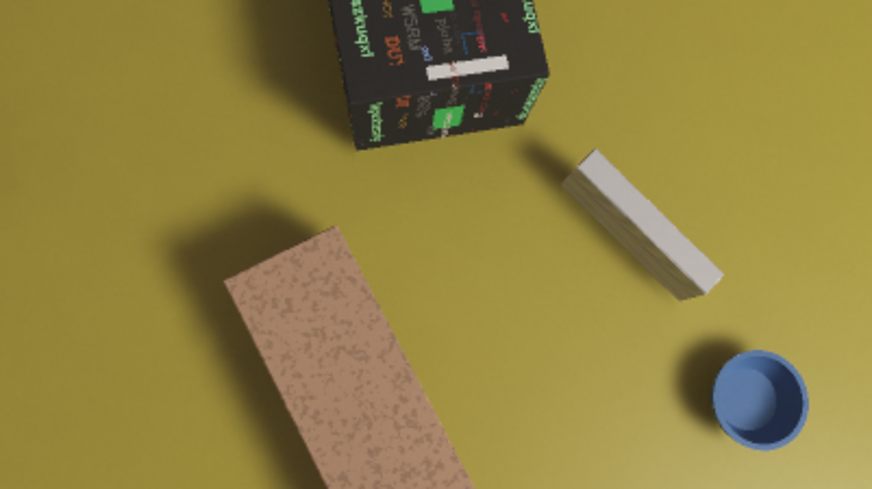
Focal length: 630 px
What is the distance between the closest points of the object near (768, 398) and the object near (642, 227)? 4.4 cm
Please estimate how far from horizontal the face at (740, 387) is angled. 0°
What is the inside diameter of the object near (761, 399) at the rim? 5.3 cm
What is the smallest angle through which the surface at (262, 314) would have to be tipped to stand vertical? 90°
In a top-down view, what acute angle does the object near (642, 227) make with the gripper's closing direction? 45°
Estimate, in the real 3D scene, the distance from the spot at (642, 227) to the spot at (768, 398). 14.0 cm
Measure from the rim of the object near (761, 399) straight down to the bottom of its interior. 1.5 cm
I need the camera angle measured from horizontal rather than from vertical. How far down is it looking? 77°
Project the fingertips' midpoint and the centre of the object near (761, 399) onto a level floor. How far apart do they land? 21.0 cm
